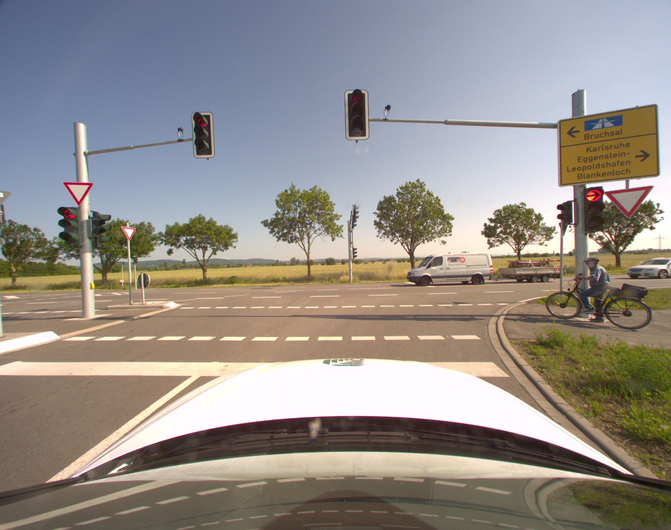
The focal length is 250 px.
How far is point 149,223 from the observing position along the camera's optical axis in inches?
1507

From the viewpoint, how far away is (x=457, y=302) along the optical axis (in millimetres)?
9479

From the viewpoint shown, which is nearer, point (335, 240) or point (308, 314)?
point (308, 314)

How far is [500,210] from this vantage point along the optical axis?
35.2 meters

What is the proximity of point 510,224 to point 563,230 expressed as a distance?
2827 centimetres

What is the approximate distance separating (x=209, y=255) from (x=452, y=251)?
102ft

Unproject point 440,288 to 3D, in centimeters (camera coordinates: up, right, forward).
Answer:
(-152, 618, 1550)

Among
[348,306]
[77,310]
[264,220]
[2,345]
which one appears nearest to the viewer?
[2,345]

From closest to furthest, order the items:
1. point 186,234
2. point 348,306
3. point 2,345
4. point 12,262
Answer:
point 2,345 < point 348,306 < point 186,234 < point 12,262

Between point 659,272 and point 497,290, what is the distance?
1519 centimetres

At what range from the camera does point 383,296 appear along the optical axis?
1228cm

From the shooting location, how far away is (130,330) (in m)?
6.15

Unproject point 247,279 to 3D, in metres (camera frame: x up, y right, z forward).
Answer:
(-2.12, -12.59, 34.03)

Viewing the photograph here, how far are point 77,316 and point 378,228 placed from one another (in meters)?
29.9

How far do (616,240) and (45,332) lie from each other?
174 ft

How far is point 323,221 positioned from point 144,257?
28.3 metres

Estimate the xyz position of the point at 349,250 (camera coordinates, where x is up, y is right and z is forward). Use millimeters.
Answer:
(1262, 970, 25067)

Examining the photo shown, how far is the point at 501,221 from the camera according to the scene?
3307 centimetres

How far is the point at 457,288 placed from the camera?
49.5 feet

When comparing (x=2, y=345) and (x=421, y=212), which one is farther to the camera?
(x=421, y=212)

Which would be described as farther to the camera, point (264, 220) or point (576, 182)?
point (264, 220)

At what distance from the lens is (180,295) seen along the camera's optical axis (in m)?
15.4

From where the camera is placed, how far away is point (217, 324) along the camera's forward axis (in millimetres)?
6705
